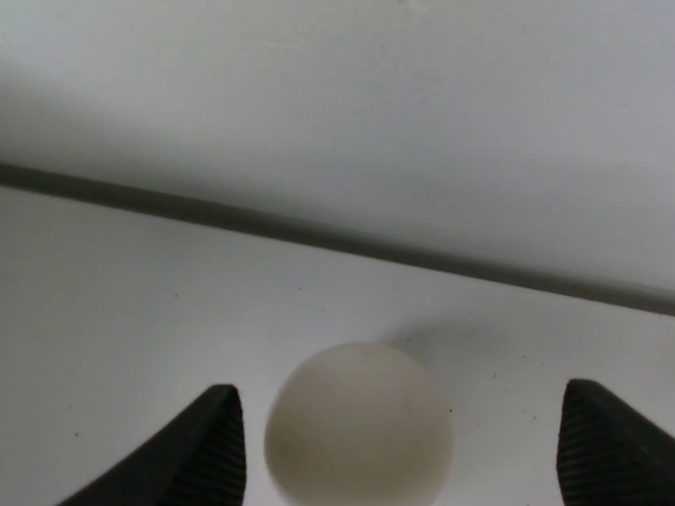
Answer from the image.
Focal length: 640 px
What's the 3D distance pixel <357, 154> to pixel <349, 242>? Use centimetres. ~3.0 centimetres
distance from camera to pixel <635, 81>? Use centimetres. ~11.4 centimetres
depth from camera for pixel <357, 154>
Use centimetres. ~16.3 centimetres
